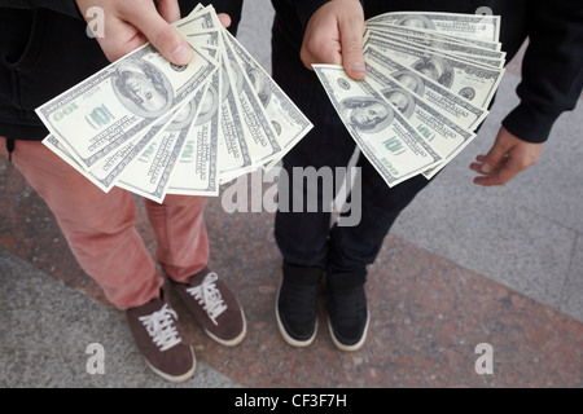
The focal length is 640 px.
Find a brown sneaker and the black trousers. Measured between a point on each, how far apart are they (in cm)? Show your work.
Brown sneaker: pixel (162, 340), depth ≈ 143.3 cm
Black trousers: pixel (329, 154), depth ≈ 125.8 cm
Offset across the image ≈ 53.9 cm
Depth offset = 143.3 − 125.8 = 17.5 cm
Total distance = √(offset across the image² + depth offset²) = √(53.9² + 17.5²) = 56.7 cm
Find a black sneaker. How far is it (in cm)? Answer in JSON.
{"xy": [298, 304], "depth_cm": 152.0}
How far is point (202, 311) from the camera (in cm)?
150.1
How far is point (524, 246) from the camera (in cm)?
177.7
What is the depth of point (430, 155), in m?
1.079
